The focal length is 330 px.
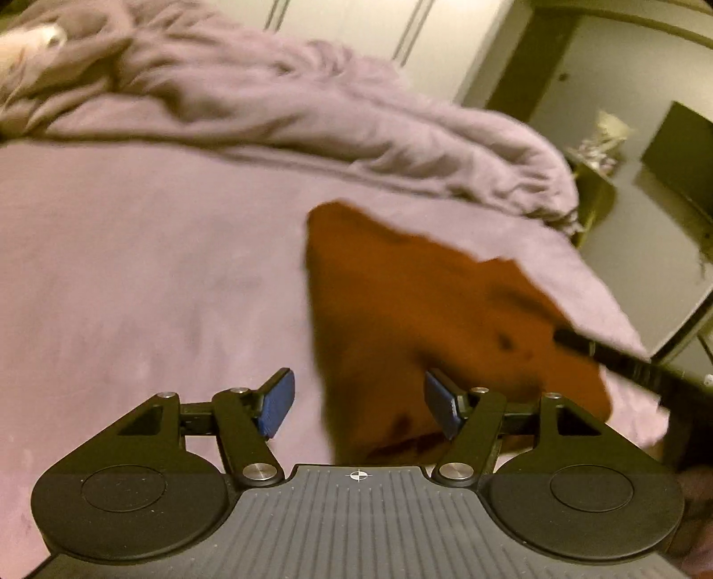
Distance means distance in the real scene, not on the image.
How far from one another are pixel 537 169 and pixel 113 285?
0.825m

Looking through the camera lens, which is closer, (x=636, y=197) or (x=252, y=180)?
(x=252, y=180)

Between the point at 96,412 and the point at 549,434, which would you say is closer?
the point at 549,434

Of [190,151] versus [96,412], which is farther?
[190,151]

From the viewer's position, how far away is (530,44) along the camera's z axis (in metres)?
2.479

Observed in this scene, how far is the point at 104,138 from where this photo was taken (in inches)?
14.23

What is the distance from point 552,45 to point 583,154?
1.796 metres

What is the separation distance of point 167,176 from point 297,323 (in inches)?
10.68

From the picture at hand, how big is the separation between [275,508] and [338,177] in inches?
19.14

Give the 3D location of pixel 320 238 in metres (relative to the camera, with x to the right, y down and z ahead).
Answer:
(-0.036, -0.055, 0.324)

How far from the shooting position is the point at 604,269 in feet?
5.662

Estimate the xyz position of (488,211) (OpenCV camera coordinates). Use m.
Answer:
(0.255, -0.162, 0.603)

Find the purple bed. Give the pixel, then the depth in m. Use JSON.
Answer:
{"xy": [133, 275], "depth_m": 0.234}

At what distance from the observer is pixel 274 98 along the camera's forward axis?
44.0cm

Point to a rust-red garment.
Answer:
[428, 320]

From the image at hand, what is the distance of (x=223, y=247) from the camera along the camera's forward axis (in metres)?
0.297

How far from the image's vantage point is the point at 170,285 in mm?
243

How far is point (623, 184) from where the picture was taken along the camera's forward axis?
5.244 feet

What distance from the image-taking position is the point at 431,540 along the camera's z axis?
4.3cm
